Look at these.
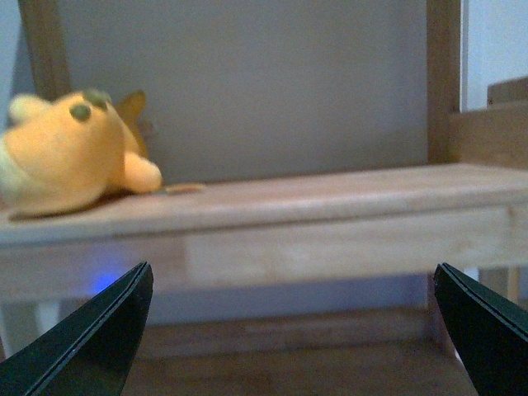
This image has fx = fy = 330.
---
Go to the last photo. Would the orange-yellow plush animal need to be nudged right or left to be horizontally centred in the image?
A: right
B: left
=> A
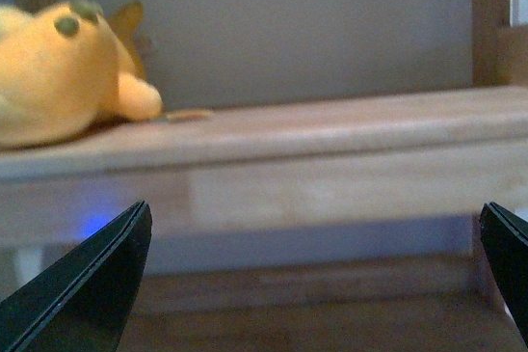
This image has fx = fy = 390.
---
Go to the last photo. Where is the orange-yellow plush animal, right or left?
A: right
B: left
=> B
